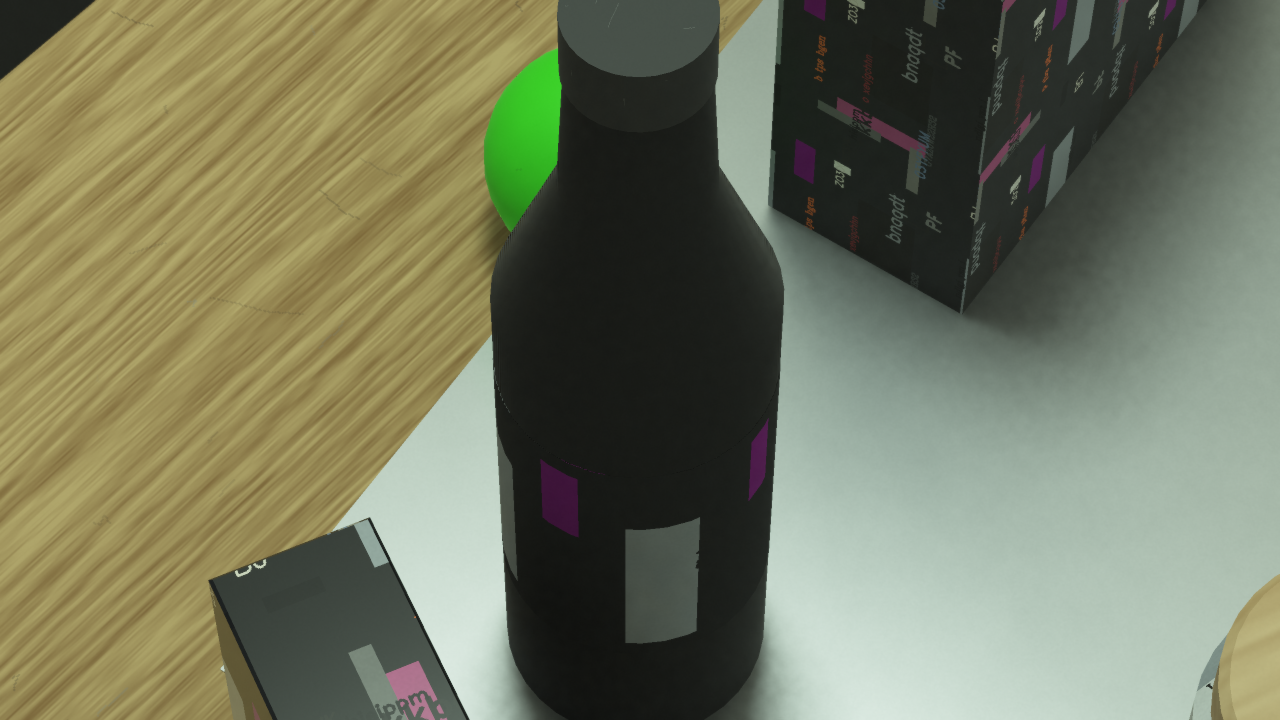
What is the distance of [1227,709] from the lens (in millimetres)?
748

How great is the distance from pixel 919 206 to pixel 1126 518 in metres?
0.089

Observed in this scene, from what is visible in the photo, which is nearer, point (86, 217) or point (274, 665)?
point (274, 665)

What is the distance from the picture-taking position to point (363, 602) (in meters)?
0.810

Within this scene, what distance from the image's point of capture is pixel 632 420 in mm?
782

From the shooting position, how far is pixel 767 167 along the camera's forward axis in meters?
0.984

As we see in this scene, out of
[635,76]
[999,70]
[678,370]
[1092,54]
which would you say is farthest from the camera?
[1092,54]

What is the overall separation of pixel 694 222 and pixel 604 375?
4.0cm

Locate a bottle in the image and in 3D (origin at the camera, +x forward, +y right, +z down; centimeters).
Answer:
[636, 383], at (77.6, -0.1, 0.5)

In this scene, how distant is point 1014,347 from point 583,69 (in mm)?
265

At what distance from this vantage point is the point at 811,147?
0.945m

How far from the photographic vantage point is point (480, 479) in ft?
3.065

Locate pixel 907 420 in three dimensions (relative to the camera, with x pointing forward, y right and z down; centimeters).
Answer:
(94.4, 6.4, 1.5)

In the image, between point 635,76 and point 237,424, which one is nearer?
point 635,76

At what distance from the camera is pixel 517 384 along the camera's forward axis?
794 mm

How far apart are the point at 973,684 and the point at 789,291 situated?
116 millimetres

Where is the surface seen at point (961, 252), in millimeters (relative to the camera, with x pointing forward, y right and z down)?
(939, 77, -26)

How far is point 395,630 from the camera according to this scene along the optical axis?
807mm
